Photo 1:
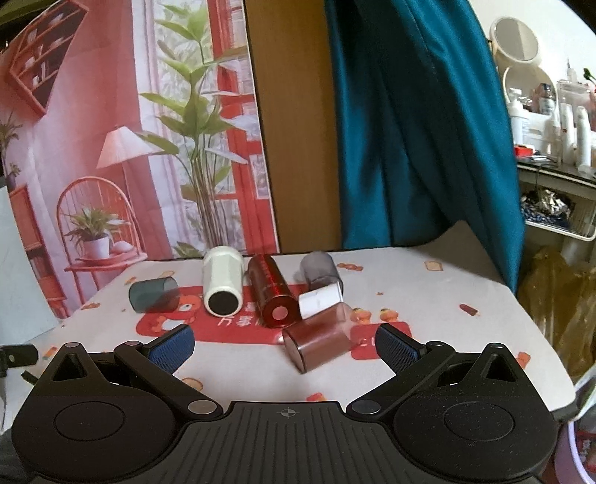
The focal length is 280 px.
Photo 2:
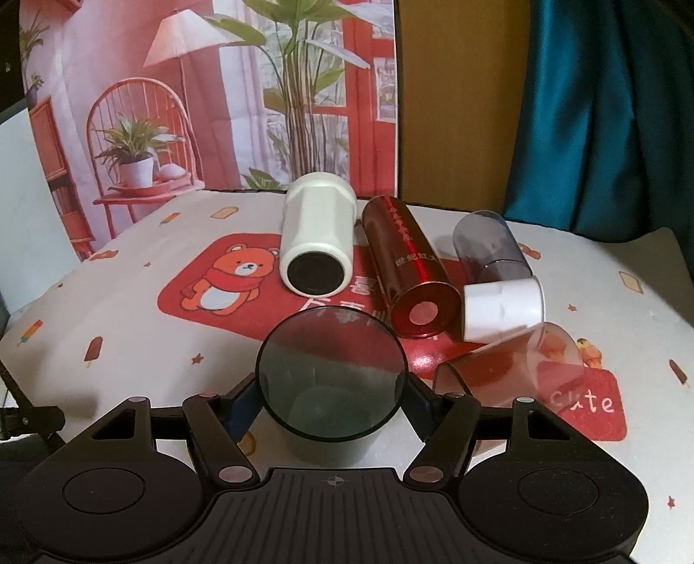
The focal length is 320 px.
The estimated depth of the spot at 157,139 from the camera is 68 cm.
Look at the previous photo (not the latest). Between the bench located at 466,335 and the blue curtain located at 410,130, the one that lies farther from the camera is the blue curtain.
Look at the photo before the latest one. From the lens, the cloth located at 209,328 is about 47 cm away.
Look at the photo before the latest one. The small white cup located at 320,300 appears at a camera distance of 42 cm.
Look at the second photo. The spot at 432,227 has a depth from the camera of 43 cm.
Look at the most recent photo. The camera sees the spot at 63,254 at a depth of 119 cm.
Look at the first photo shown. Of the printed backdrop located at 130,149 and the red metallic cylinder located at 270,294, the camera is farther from the printed backdrop.
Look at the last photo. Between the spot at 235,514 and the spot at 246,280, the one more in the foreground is the spot at 235,514.
